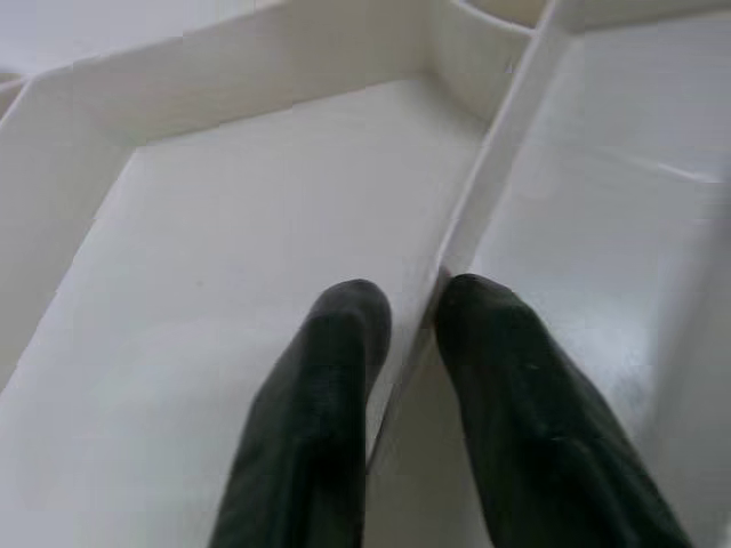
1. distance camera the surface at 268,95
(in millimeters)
~173 millimeters
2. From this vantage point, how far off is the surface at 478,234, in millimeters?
~115 millimeters
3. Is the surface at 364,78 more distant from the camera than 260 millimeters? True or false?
false
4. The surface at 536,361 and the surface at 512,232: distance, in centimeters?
~5.7 centimeters
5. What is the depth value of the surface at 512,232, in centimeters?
~11.5 centimeters
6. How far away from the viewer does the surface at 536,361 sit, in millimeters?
~64 millimeters
